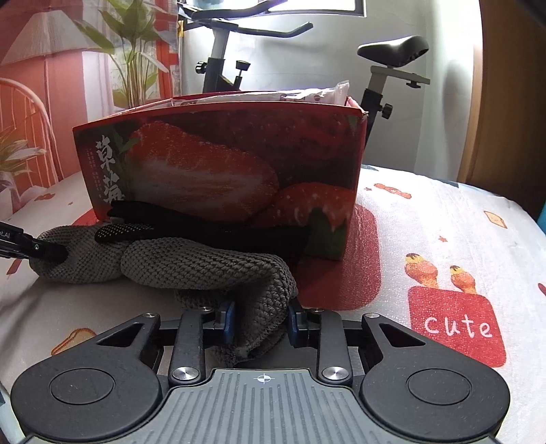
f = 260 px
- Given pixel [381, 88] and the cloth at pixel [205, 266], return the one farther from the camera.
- pixel [381, 88]
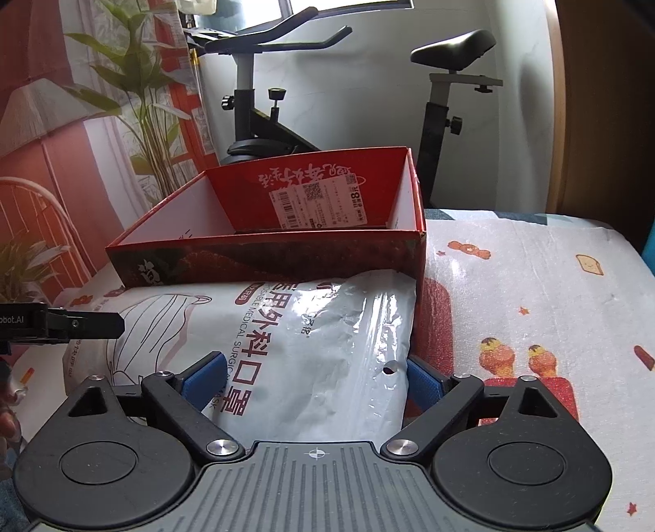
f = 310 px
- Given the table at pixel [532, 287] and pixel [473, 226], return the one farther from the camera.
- pixel [473, 226]
